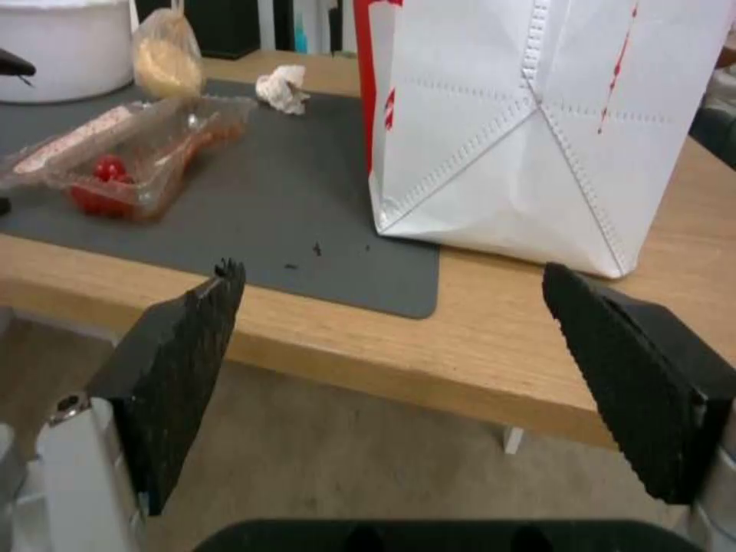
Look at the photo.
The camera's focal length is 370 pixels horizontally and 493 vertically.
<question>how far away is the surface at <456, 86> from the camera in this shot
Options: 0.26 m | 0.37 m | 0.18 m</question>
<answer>0.26 m</answer>
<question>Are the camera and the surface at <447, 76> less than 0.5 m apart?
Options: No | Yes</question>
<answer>Yes</answer>
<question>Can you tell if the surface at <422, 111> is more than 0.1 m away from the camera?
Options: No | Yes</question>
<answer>Yes</answer>
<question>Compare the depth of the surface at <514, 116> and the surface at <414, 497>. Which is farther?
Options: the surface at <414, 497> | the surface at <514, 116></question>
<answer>the surface at <414, 497></answer>
